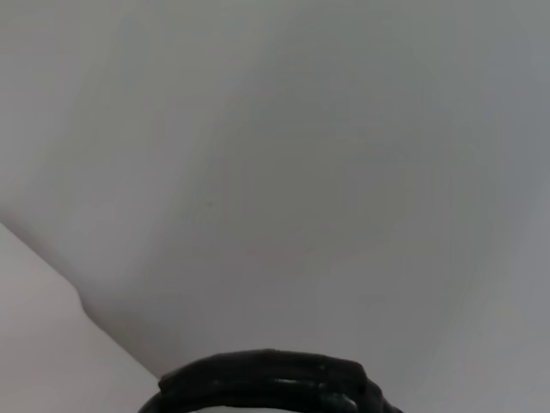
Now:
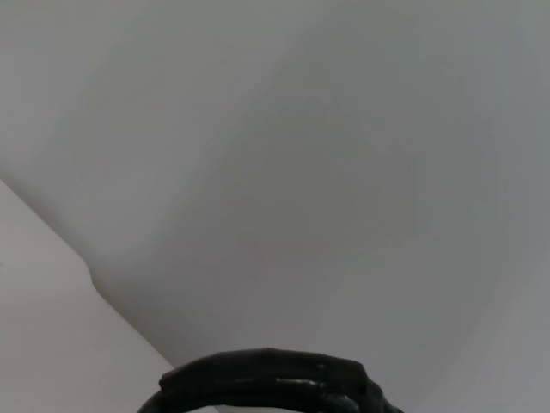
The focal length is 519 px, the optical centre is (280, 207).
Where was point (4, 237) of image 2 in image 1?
out of view
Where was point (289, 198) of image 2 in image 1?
[264, 212]
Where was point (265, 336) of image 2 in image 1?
[252, 348]
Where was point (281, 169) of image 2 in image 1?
[255, 184]
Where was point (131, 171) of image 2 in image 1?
[114, 197]
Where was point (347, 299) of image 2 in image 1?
[327, 306]
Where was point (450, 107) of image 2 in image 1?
[410, 113]
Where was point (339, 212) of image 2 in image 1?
[313, 222]
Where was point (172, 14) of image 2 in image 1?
[141, 42]
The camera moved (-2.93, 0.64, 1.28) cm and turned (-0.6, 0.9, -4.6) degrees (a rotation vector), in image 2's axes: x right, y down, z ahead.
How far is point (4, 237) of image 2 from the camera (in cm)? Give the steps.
Match in image 1: out of view, so can't triangulate
Depth by eye ≈ 48.8 cm
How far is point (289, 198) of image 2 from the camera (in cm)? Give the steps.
Match in image 1: (264, 212)
Lens distortion: small
With the camera's turn undone = (264, 212) rotated by (0.6, -0.9, 4.6) degrees = (256, 205)
Parallax in x = 256 − 289 = -33 px
Pixels from centre = 256 − 280 = -24 px
Depth = (focal length × move right − pixels from centre × move ahead) ÷ parallax = (519 × (-2.93) − (-24) × 1.28) ÷ (-33) = (-1520.67 − (-30.72)) ÷ (-33) = -1489.95 ÷ (-33) = 45.1 cm
